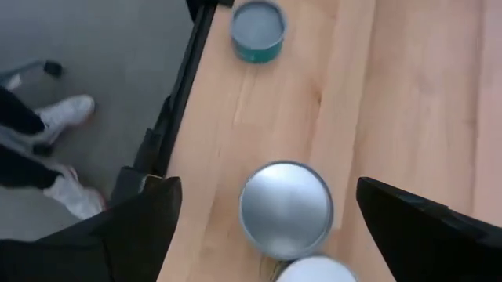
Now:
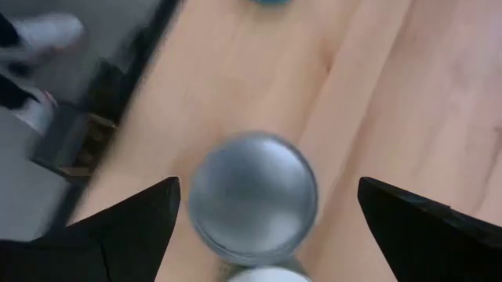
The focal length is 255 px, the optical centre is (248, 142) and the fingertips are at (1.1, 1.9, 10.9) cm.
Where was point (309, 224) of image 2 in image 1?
[330, 223]
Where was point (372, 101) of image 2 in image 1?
[359, 120]
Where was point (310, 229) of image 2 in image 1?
[330, 228]
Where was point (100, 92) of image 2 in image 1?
[148, 154]
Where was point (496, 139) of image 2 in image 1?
[469, 129]
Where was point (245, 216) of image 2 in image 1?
[282, 225]
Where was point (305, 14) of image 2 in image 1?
[292, 62]
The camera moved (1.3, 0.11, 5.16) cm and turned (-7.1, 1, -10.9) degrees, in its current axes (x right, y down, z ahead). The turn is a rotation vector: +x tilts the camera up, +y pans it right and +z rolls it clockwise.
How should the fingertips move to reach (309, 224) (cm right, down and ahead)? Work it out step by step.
Match in image 1: (330, 223)
Lens distortion: small
With the camera's turn undone = (330, 223) rotated by (7.1, -1, 10.9) degrees = (309, 202)
Parallax in y = 202 - 224 = -22 px
Pixels from centre = 202 - 142 = 60 px
Depth = (focal length · move down - pixels from centre · move ahead) / parallax = (255 · 0.11 - 60 · 5.16) / (-22) = (28.05 - 309.6) / (-22) = -281.55 / (-22) = 12.8 cm
Right of the camera = (x - centre x) · depth / focal length = (309 - 248) · 12.8 / 255 = 3.1 cm
Down from the camera = (y - centre y) · depth / focal length = (224 - 142) · 12.8 / 255 = 4.1 cm
Offset = (right, down, depth) - fingertips = (3.1, 4.1, 12.8) - (1.1, 1.9, 10.9) = (2.0, 2.2, 1.9) cm
Between the fingers? no
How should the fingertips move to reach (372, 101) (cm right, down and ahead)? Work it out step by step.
Match in image 1: (359, 120)
Lens distortion: small, but the shift is too small to rely on once the turn is undone
Estimated depth ≈ 23.7 cm
Right of the camera = (x - centre x) · depth / focal length = (372 - 248) · 23.7 / 255 = 11.5 cm
Down from the camera = (y - centre y) · depth / focal length = (101 - 142) · 23.7 / 255 = -3.8 cm
Offset = (right, down, depth) - fingertips = (11.5, -3.8, 23.7) - (1.1, 1.9, 10.9) = (10.4, -5.7, 12.8) cm
Between the fingers? no
